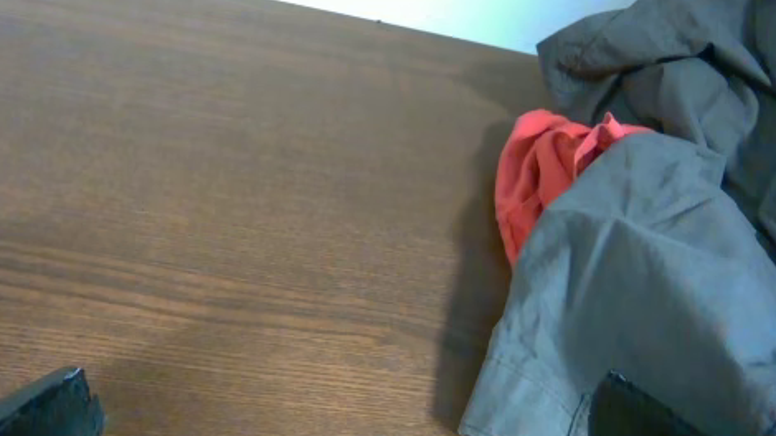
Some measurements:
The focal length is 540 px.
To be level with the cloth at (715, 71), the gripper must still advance 0.291 m.
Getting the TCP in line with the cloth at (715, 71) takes 0.249 m right and 0.003 m up.
